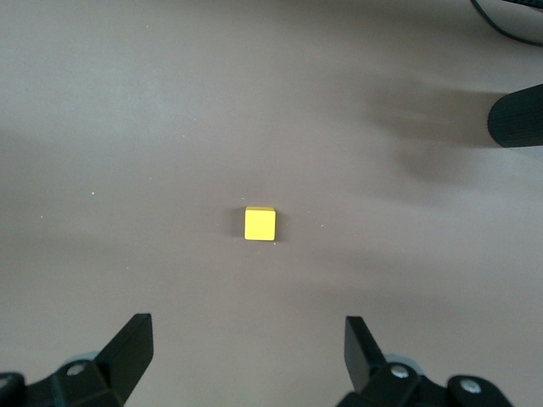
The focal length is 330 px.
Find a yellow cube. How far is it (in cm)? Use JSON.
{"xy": [259, 218], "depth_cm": 54.3}
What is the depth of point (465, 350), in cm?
63.5
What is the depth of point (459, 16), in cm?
55.9
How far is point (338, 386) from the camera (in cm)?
63.8
